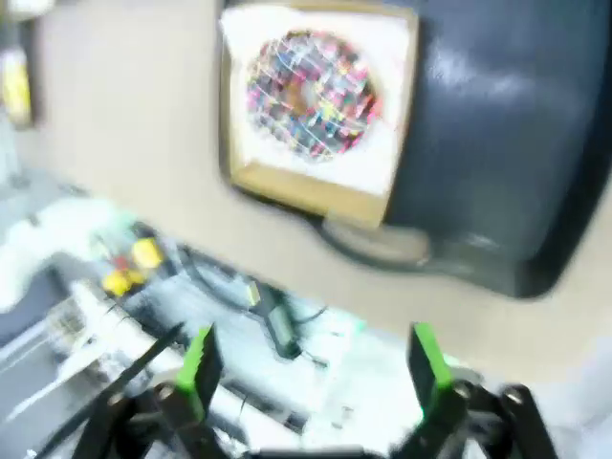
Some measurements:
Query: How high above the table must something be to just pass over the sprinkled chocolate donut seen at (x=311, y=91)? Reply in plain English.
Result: It reaches 2 in.
